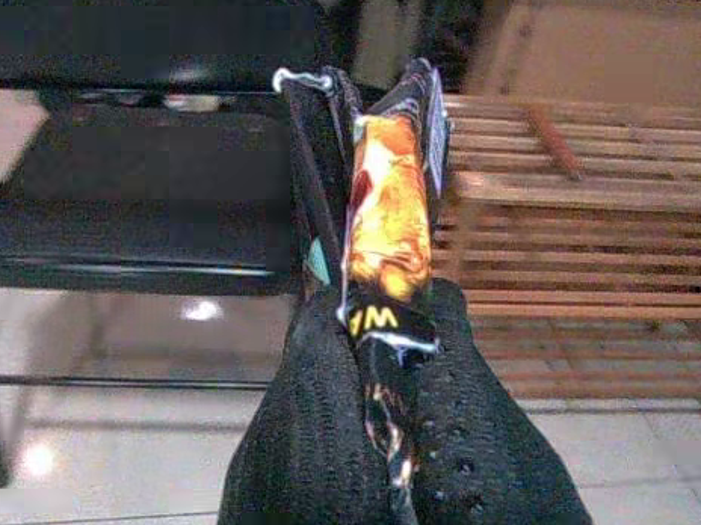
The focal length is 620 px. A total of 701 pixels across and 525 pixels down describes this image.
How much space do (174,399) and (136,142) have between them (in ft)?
1.282

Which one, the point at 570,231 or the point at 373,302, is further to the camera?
the point at 570,231

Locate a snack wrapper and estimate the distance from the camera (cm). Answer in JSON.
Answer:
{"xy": [389, 234], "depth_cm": 7.5}

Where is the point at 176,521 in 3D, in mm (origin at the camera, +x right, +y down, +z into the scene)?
(-232, 345, 795)

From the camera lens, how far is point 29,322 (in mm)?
995

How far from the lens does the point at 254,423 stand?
70 millimetres

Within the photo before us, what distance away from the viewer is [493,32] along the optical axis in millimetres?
867

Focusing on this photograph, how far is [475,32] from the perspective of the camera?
0.864 m

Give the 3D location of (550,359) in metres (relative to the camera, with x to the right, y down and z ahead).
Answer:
(0.337, 0.166, 1.052)

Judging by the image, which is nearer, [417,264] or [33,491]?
[417,264]

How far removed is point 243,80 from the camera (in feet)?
1.902

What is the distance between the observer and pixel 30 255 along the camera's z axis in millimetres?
635

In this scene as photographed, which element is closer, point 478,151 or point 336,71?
point 336,71

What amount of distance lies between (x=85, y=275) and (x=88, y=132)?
10.65 inches

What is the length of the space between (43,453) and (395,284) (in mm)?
918

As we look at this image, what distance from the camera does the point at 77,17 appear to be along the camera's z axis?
1.648 feet

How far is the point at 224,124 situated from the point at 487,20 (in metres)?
0.393

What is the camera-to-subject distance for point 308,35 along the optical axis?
0.526m
